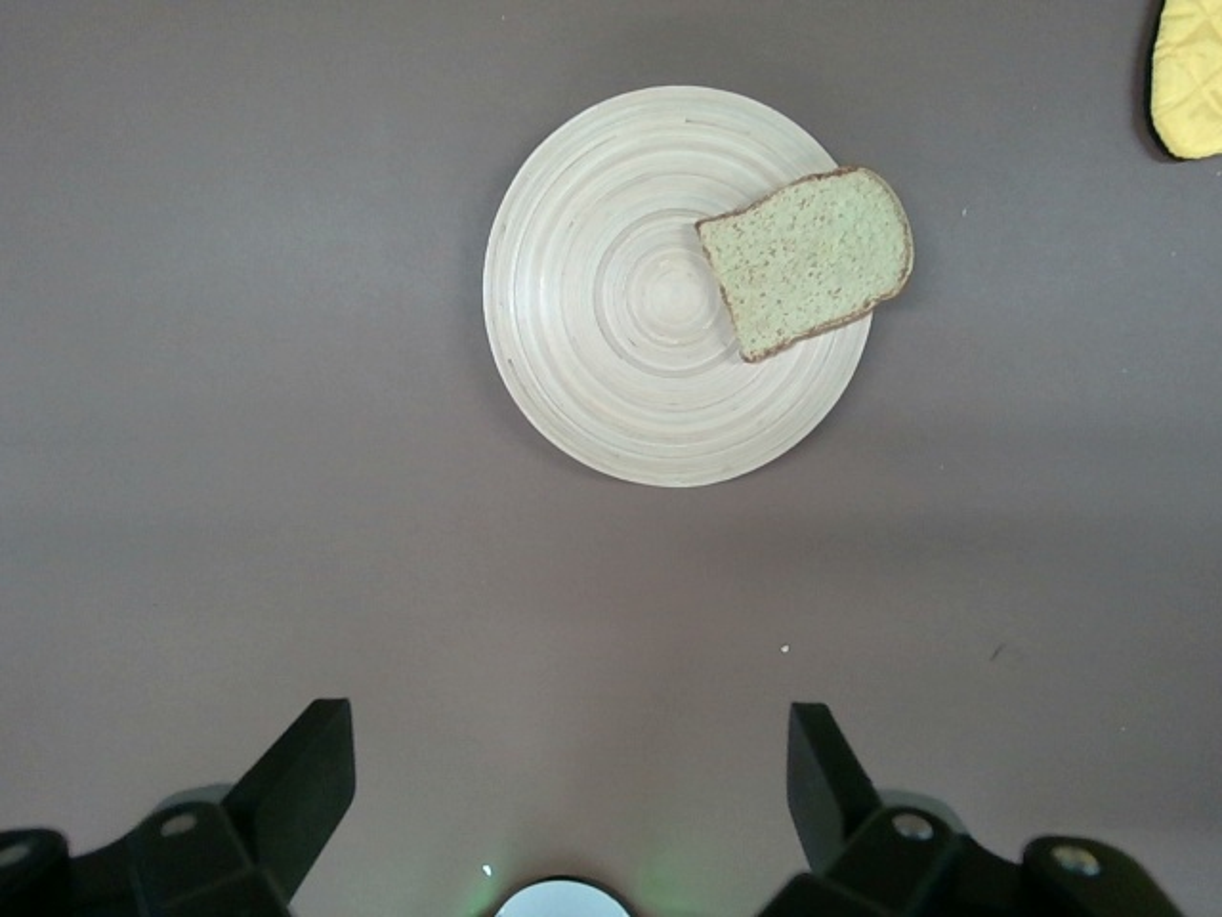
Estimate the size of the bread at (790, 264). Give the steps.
True span ≈ 14.1 cm
Edges: (723, 292), (906, 217)
Apparent span = √((906 - 723)² + (292 - 217)²) = 198 px
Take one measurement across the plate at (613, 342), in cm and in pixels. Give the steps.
True span ≈ 30.3 cm
Edges: (627, 95), (713, 483)
Apparent span = √((713 - 627)² + (483 - 95)²) = 397 px
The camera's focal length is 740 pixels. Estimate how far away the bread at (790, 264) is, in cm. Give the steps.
Distance = focal length × true span / apparent span = 740 × 14.1 / 198 = 52.7 cm
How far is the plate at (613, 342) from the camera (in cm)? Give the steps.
Distance = focal length × true span / apparent span = 740 × 30.3 / 397 = 56.5 cm
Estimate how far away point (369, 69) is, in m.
0.585
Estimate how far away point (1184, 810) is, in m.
0.676
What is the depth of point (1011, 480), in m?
0.627
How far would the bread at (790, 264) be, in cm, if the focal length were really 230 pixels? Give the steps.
Distance = focal length × true span / apparent span = 230 × 14.1 / 198 = 16.4 cm
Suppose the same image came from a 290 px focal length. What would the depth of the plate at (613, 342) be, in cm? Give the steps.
Distance = focal length × true span / apparent span = 290 × 30.3 / 397 = 22.1 cm
